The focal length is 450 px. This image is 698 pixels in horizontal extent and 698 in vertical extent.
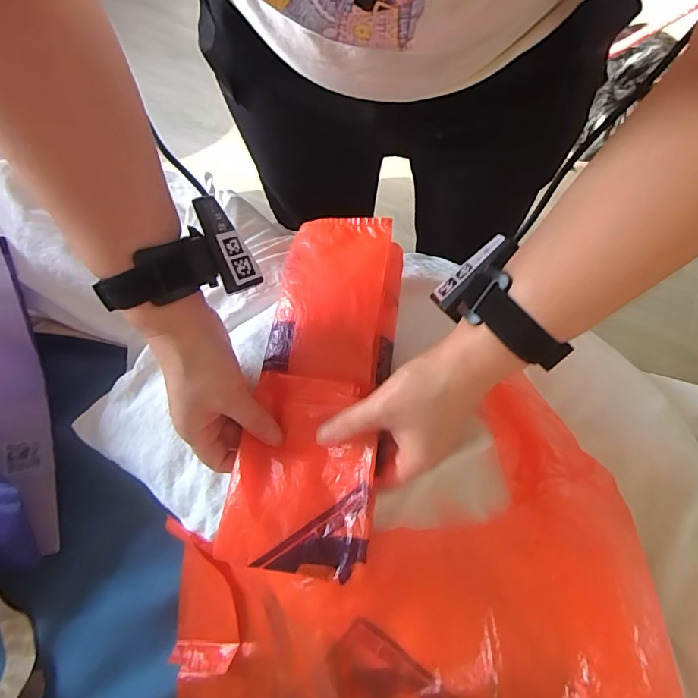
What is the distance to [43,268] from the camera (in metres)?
0.43

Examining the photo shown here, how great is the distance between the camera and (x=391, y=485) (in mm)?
319

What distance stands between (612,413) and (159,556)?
46.0 centimetres

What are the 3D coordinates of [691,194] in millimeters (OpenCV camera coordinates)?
(161, -73, 210)

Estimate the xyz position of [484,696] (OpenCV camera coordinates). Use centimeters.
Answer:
(9.2, 23.5, 30.3)

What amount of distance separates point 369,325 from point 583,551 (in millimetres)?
230

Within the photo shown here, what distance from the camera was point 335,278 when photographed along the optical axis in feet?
1.23

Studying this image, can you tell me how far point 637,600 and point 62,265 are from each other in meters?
0.56

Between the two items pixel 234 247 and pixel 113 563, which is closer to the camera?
pixel 234 247

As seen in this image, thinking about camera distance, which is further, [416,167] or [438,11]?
[416,167]

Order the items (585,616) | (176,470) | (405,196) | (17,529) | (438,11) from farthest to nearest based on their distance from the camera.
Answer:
(405,196) > (17,529) > (176,470) > (585,616) > (438,11)

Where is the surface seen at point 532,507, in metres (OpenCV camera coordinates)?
(0.138, 0.120, 0.337)

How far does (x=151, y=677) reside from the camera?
1.328 feet

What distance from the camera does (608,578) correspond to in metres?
0.32

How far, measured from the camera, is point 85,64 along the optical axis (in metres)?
0.24

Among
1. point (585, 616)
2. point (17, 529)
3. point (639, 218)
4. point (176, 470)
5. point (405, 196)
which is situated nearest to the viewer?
point (639, 218)

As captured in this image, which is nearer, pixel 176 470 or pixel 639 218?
pixel 639 218

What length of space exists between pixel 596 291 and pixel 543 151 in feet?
1.18

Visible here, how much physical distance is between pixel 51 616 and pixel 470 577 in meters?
0.40

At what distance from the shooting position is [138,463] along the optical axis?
385 millimetres

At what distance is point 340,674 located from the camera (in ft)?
1.04

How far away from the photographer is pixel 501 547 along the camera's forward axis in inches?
13.06

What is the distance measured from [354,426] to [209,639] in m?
0.27
